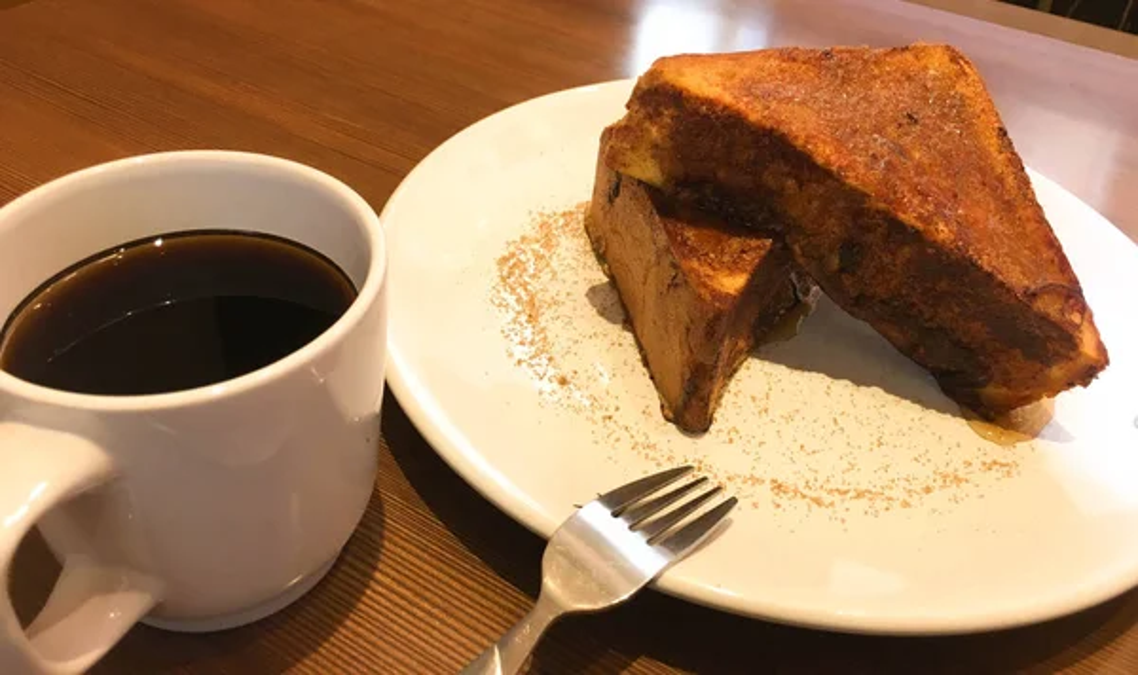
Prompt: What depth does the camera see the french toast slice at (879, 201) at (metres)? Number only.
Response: 0.355

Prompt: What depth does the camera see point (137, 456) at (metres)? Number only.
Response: 0.254

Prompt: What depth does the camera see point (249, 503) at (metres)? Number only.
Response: 0.267

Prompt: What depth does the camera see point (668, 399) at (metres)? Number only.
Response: 0.357

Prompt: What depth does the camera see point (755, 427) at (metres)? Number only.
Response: 0.353

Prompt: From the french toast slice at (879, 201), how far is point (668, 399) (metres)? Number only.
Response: 0.072

